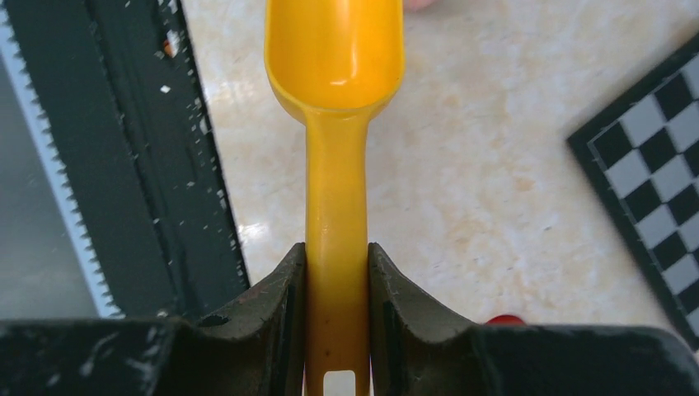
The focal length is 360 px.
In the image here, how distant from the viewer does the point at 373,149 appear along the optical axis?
12.64 inches

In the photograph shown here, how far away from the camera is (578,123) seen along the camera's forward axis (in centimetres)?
34.4

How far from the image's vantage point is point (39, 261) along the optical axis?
11.65 inches

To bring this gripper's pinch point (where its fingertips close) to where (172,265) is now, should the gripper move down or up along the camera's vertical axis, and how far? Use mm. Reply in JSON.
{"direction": "down", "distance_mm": 37}

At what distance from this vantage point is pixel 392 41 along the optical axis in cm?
14.8

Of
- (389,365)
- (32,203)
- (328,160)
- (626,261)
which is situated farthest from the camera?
(626,261)

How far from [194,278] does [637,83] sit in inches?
17.60

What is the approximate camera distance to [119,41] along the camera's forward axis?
0.890 feet

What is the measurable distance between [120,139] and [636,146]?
0.46 m

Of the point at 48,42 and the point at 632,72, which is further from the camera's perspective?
the point at 632,72

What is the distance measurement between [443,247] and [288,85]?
0.26 meters

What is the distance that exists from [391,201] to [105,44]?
26.5cm

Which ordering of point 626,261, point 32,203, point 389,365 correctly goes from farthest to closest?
point 626,261 > point 32,203 > point 389,365

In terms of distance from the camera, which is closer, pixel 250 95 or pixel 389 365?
pixel 389 365

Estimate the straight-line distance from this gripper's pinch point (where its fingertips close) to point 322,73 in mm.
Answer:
76

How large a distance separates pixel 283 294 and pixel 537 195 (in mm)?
337

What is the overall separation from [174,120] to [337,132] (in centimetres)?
22.0

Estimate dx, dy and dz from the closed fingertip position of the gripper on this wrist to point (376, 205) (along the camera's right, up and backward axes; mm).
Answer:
(29, 16, -185)

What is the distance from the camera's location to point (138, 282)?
311 millimetres

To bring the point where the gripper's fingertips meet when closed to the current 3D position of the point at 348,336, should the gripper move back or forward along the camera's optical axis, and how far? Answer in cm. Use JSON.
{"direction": "back", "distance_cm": 2.9}

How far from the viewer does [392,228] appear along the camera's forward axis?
341mm

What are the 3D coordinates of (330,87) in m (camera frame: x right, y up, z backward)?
(-0.008, 0.048, -0.152)

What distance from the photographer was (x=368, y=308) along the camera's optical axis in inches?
4.83

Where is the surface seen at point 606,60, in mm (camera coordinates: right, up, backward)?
(243, 132, -334)

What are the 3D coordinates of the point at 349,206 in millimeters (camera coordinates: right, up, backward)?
(0, -2, -123)

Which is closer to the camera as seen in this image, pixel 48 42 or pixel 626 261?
pixel 48 42

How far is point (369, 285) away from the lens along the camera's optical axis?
0.12 meters
